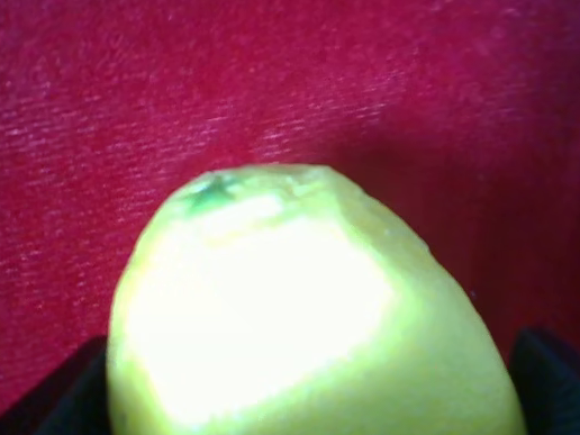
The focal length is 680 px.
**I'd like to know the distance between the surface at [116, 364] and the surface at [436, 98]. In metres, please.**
0.128 m

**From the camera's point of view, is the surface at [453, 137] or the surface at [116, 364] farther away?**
The surface at [453, 137]

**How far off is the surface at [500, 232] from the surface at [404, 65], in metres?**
0.060 m

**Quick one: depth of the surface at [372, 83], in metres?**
0.190 m

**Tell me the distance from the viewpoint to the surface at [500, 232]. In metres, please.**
0.208 m

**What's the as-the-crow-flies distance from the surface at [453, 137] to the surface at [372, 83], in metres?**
0.029 m

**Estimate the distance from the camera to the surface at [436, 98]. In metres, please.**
0.193 m

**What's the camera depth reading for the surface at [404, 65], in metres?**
0.189 m

